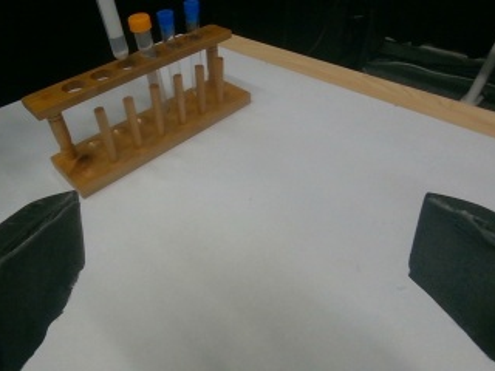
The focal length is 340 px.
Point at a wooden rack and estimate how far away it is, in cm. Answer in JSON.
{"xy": [95, 161], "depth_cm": 34.0}
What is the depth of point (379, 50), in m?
1.87
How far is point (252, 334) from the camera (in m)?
0.22
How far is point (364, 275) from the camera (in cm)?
25.0
